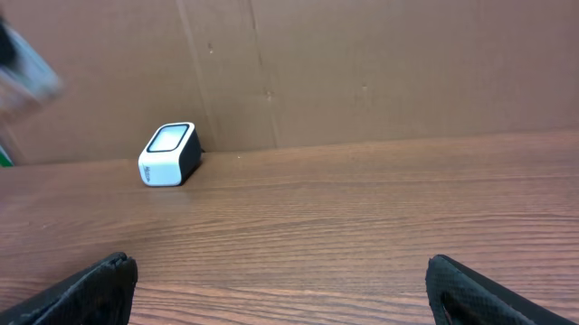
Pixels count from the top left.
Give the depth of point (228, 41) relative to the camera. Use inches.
The estimated depth of point (228, 41) from the camera is 22.7 inches.
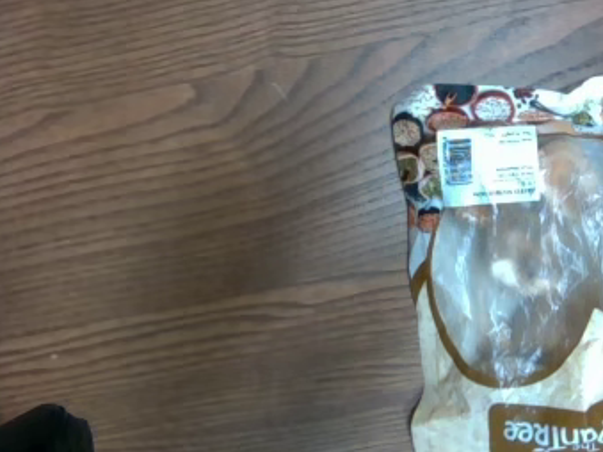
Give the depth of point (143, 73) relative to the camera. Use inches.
The estimated depth of point (143, 73) from the camera is 13.0 inches.
